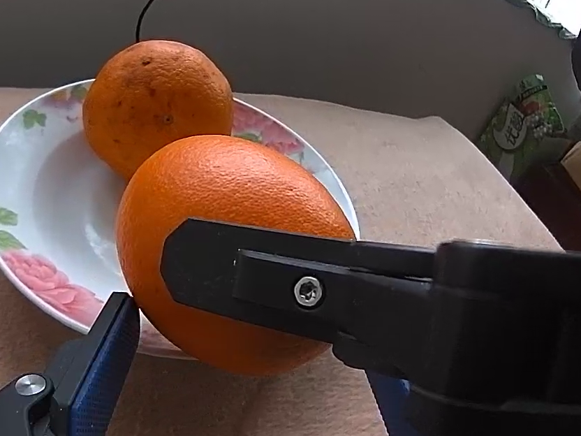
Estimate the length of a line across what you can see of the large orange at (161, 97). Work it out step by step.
Physical span ≈ 7.1 cm
Edge pixels: (84, 132), (220, 72)
Span in the image = √((220 - 84)² + (132 - 72)²) = 149 px
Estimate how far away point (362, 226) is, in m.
0.260
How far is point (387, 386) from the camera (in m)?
0.080
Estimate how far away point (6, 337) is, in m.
0.139
